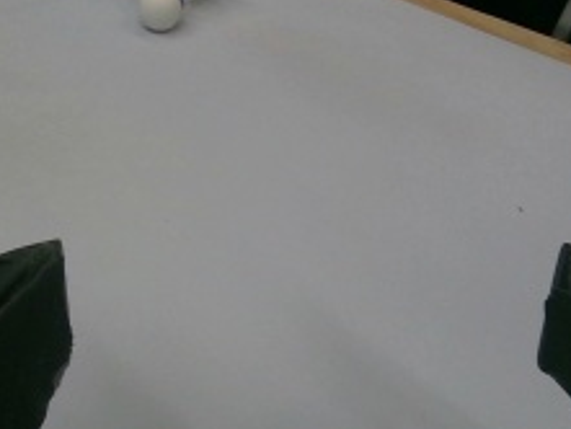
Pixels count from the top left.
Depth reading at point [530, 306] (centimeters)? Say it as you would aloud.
twenty-two centimetres
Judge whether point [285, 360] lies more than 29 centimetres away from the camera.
no
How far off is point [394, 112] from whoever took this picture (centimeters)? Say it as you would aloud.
thirty-one centimetres
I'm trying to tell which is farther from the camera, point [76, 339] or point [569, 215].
point [569, 215]
